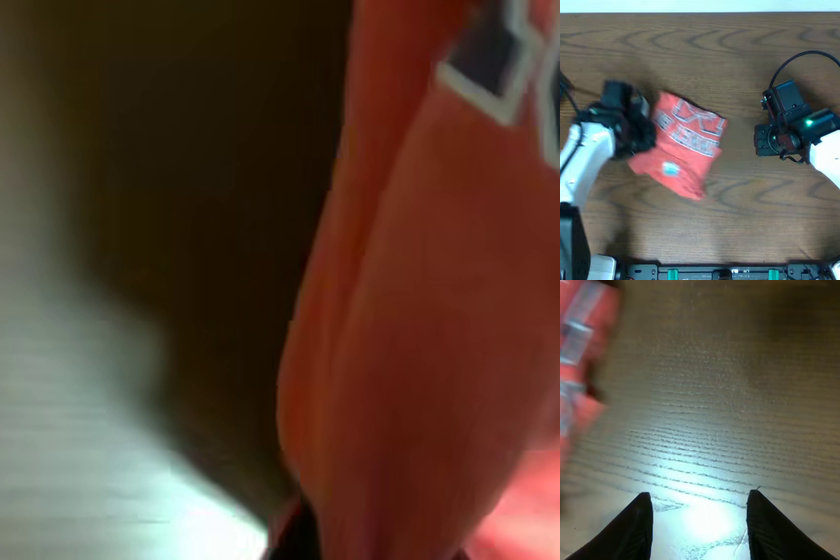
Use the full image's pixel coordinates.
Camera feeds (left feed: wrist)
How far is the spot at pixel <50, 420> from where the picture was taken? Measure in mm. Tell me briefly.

The spot at pixel <50, 420> lies at roughly 152 mm from the camera.

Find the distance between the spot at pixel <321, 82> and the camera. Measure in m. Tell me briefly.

In this image, the depth of the spot at pixel <321, 82> is roughly 0.142 m.

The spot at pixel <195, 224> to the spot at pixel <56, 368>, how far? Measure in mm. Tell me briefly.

Going straight from the spot at pixel <195, 224> to the spot at pixel <56, 368> covers 43 mm.

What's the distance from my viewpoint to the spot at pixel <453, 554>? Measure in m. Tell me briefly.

Relative to the camera, the spot at pixel <453, 554> sits at a depth of 0.073 m.

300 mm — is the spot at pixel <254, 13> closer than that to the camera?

Yes.

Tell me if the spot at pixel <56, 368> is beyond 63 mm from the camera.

Yes.

